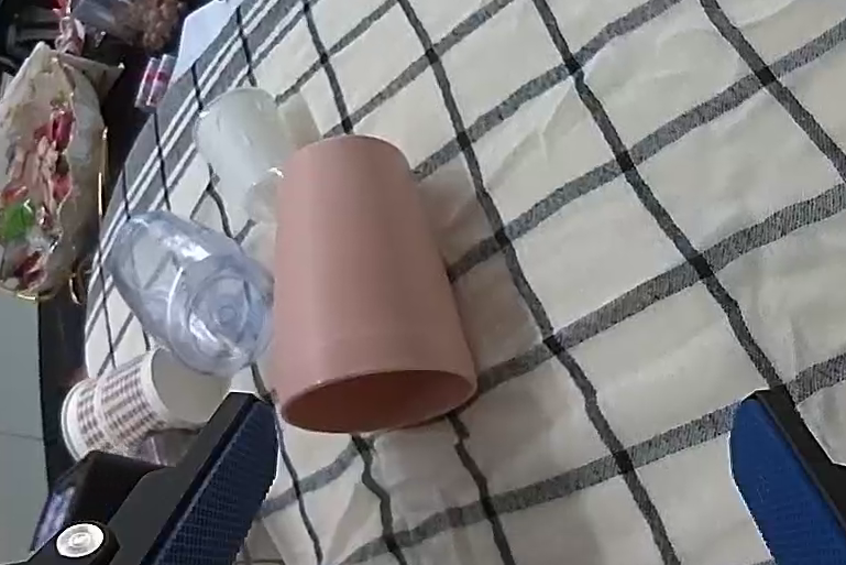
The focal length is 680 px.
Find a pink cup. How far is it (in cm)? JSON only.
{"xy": [367, 329], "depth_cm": 21.8}
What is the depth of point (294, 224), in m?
0.25
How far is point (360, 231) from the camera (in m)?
0.24
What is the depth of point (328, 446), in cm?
30.0
